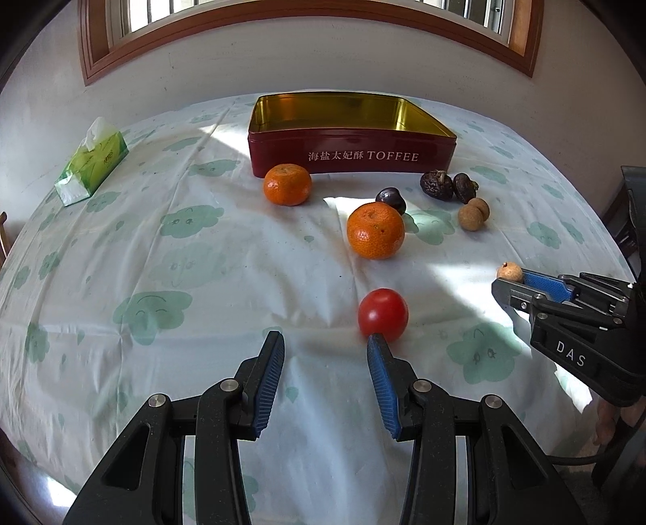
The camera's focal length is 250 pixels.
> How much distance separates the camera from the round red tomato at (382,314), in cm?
Roughly 12.7 centimetres.
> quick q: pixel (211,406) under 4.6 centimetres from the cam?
No.
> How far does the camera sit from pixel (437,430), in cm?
Roughly 5.5 centimetres.
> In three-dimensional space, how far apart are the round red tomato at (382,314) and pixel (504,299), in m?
Roughly 0.108 metres.
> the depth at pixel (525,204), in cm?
Roughly 24.7 centimetres.
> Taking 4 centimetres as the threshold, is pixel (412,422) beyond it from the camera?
Yes.
